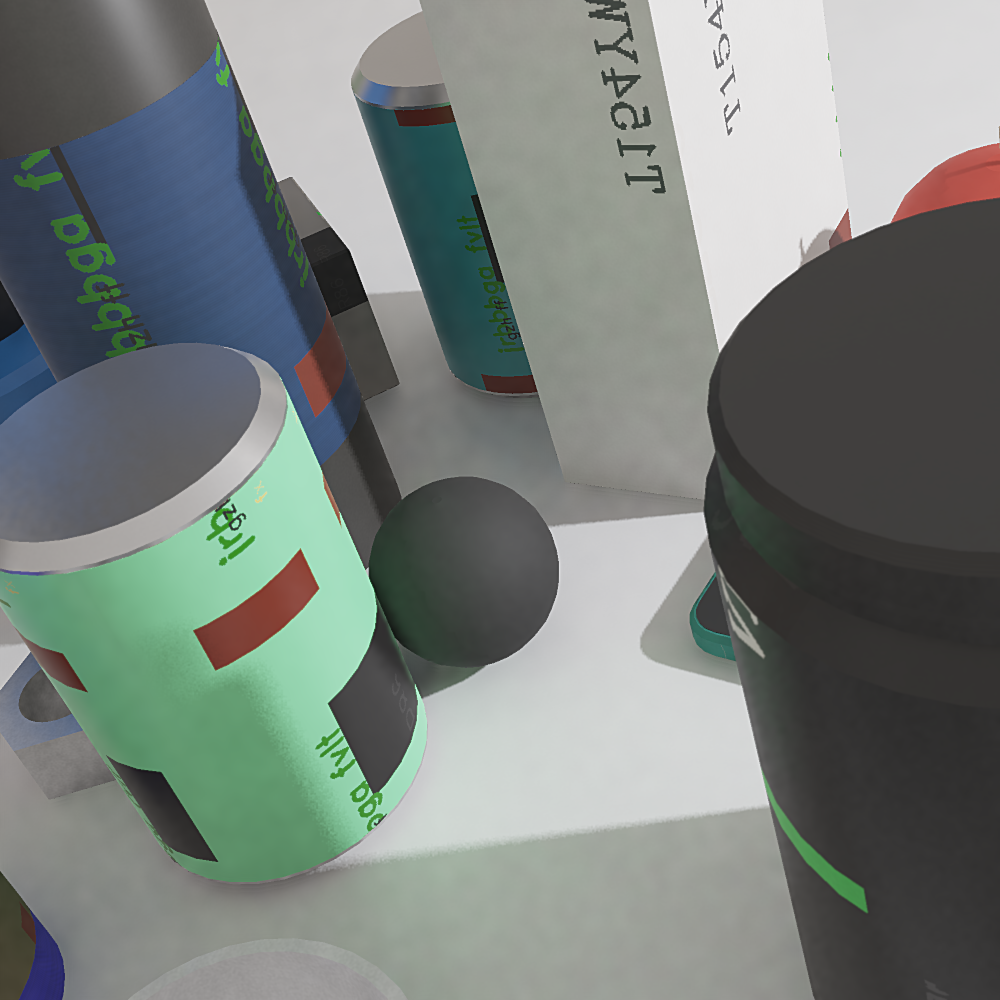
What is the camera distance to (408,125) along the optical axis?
40.4 cm

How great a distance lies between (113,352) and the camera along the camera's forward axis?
35.6cm

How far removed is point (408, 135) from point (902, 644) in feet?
0.90

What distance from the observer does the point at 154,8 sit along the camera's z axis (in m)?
0.32

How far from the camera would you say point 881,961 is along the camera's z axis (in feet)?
0.72

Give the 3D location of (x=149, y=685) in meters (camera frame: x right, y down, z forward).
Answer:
(-0.072, 0.038, 0.291)

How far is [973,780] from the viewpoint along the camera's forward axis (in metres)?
0.18

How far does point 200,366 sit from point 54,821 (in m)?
0.14

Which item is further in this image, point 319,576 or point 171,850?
point 171,850

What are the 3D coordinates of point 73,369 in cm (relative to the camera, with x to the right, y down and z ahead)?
(-11.0, -3.4, 36.5)

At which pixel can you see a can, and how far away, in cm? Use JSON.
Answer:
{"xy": [206, 610], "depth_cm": 28.3}

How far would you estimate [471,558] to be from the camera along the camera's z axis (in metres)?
0.34

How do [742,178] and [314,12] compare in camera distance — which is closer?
[742,178]

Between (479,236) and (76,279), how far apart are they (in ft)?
0.42

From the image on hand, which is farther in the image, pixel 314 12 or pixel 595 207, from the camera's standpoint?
pixel 314 12

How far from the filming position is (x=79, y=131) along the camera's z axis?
32.0cm

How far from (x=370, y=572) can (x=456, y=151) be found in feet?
0.42

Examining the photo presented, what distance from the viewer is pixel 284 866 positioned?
32.9 centimetres
